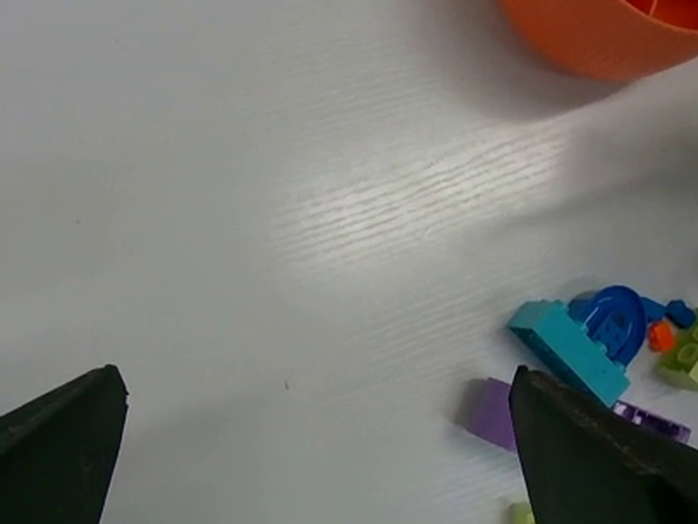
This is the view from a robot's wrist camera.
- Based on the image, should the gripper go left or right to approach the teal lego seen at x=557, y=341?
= right
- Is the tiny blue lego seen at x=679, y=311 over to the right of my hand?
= Yep
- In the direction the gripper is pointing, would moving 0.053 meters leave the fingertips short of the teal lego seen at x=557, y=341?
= Yep
